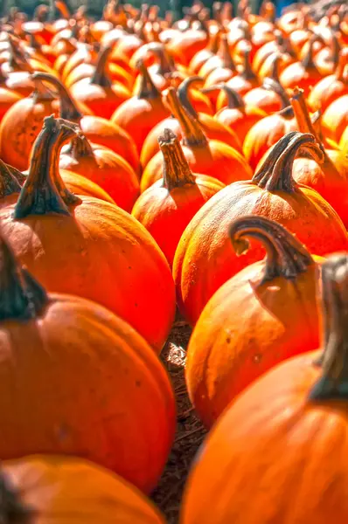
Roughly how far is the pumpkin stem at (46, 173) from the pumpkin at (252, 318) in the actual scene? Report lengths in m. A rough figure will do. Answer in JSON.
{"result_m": 0.3}
